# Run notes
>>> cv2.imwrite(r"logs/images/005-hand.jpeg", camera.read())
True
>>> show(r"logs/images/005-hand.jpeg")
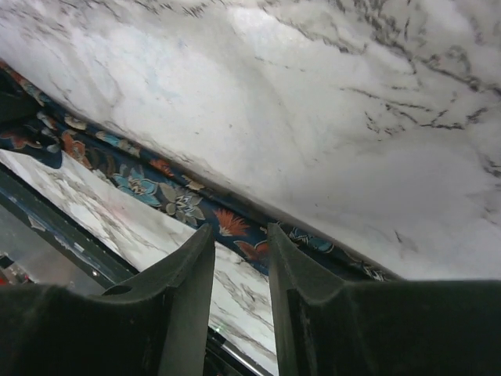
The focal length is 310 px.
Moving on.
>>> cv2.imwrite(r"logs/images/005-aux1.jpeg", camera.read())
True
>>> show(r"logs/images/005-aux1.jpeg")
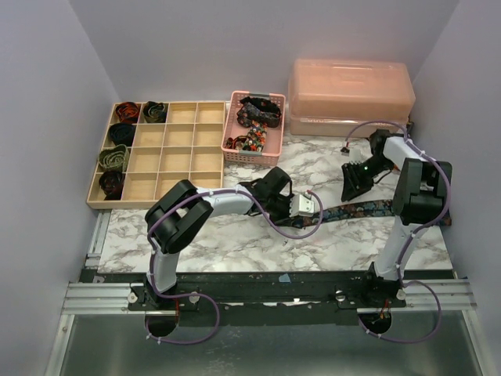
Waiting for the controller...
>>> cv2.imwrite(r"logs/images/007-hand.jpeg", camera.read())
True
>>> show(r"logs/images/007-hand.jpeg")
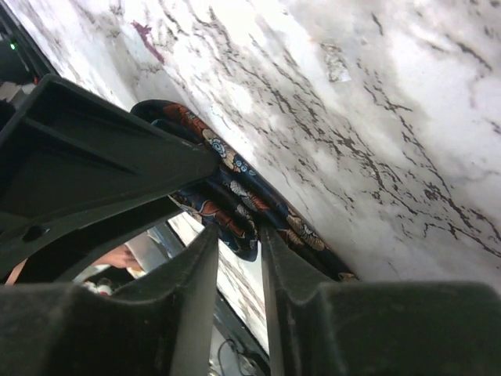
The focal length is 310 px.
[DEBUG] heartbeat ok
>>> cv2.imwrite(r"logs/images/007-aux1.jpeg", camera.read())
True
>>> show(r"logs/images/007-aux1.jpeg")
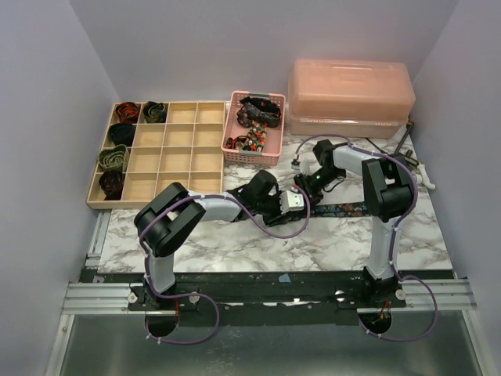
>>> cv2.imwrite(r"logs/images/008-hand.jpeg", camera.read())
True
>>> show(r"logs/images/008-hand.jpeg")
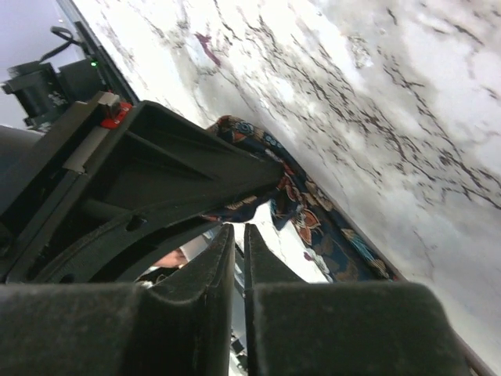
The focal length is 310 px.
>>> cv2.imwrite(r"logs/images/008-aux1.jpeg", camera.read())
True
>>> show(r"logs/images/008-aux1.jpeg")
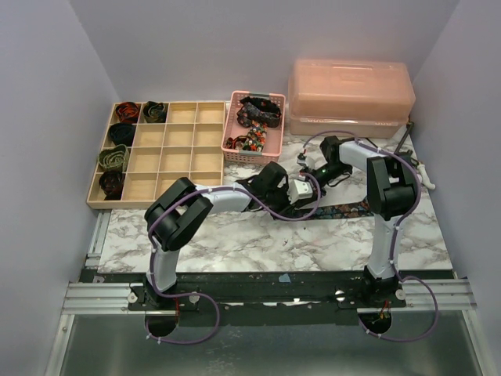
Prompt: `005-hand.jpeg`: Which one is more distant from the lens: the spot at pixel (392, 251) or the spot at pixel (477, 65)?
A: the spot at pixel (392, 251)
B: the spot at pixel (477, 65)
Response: A

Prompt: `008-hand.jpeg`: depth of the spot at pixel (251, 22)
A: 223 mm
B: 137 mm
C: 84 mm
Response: B

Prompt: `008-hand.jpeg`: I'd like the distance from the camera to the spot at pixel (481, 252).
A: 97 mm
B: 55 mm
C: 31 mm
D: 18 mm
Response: A

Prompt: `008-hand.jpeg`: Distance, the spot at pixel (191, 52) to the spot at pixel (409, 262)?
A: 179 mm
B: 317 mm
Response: A

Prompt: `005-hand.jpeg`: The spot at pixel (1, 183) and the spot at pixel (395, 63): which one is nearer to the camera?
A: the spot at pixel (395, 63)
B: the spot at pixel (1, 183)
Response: A

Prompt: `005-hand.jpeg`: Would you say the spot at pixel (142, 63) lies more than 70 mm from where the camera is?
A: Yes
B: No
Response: A

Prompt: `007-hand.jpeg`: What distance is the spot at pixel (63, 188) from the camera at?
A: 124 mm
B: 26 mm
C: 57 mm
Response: A

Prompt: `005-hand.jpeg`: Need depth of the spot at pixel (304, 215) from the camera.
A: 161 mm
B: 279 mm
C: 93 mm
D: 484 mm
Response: A

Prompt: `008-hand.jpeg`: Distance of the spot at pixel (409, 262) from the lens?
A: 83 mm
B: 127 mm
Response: B

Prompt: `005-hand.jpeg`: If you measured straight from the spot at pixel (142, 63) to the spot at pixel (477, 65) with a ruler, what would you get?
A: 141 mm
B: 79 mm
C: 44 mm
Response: A

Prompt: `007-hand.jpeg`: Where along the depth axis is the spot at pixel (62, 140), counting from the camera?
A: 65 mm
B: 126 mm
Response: B

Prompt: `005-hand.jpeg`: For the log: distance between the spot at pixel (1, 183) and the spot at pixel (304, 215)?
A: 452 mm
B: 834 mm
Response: A

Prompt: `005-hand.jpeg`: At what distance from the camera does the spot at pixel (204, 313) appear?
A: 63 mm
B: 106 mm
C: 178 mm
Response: B

